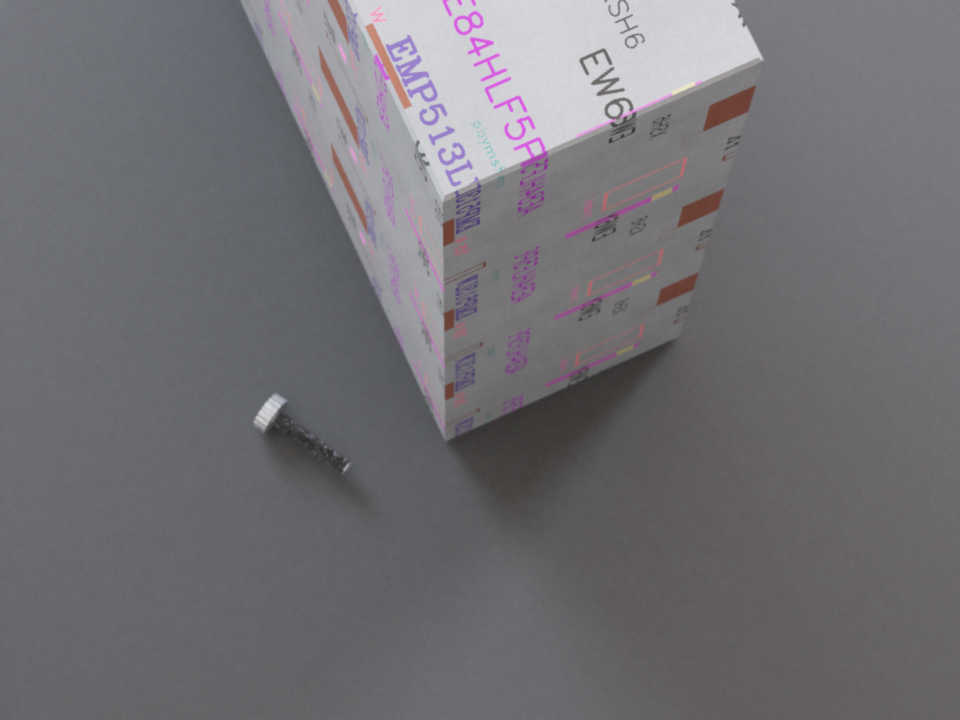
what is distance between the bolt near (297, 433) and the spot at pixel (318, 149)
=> Around 2.7 inches.
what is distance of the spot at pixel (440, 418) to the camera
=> Around 30.5 inches.
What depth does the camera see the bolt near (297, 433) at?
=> Around 30.9 inches.
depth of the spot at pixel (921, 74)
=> Around 32.0 inches.
